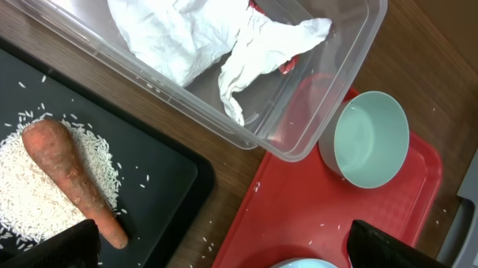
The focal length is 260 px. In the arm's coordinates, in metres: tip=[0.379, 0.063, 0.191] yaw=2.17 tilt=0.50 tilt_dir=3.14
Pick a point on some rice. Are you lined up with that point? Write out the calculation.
Rice: at (34, 211)
Where the gripper would land: (171, 164)
Gap right in the image ~ -0.133 m
Gap up in the image ~ -0.042 m
Image right, in the arm's axes = (cos(yaw), sin(yaw)) = (cos(2.17), sin(2.17)) = (-0.564, 0.826)
Image up, in the arm's axes = (-sin(yaw), cos(yaw)) = (-0.826, -0.564)
Move = gap right * image right + gap up * image up = -0.133 * (-0.564, 0.826) + (-0.042) * (-0.826, -0.564) = (0.110, -0.086) m
Goal = tip + move = (0.379, 0.063) + (0.110, -0.086) = (0.489, -0.023) m
Distance to move = sqrt(0.110**2 + (-0.086)**2) = 0.140 m
Lined up (within 0.02 m)? 0.140 >= 0.02, so no
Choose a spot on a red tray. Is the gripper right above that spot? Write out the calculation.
Red tray: at (301, 206)
Where the gripper would land: (171, 164)
Gap right in the image ~ 0.169 m
Gap up in the image ~ -0.062 m
Image right, in the arm's axes = (cos(yaw), sin(yaw)) = (cos(2.17), sin(2.17)) = (-0.564, 0.826)
Image up, in the arm's axes = (-sin(yaw), cos(yaw)) = (-0.826, -0.564)
Move = gap right * image right + gap up * image up = 0.169 * (-0.564, 0.826) + (-0.062) * (-0.826, -0.564) = (-0.044, 0.175) m
Goal = tip + move = (0.379, 0.063) + (-0.044, 0.175) = (0.335, 0.238) m
Distance to move = sqrt((-0.044)**2 + 0.175**2) = 0.180 m
Lined up (within 0.02 m)? 0.180 >= 0.02, so no
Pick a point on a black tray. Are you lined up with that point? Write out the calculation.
Black tray: at (163, 205)
Where the gripper would land: (171, 164)
Gap right in the image ~ -0.010 m
Gap up in the image ~ -0.046 m
Image right, in the arm's axes = (cos(yaw), sin(yaw)) = (cos(2.17), sin(2.17)) = (-0.564, 0.826)
Image up, in the arm's axes = (-sin(yaw), cos(yaw)) = (-0.826, -0.564)
Move = gap right * image right + gap up * image up = -0.010 * (-0.564, 0.826) + (-0.046) * (-0.826, -0.564) = (0.044, 0.018) m
Goal = tip + move = (0.379, 0.063) + (0.044, 0.018) = (0.423, 0.081) m
Distance to move = sqrt(0.044**2 + 0.018**2) = 0.048 m
Lined up (within 0.02 m)? 0.048 >= 0.02, so no
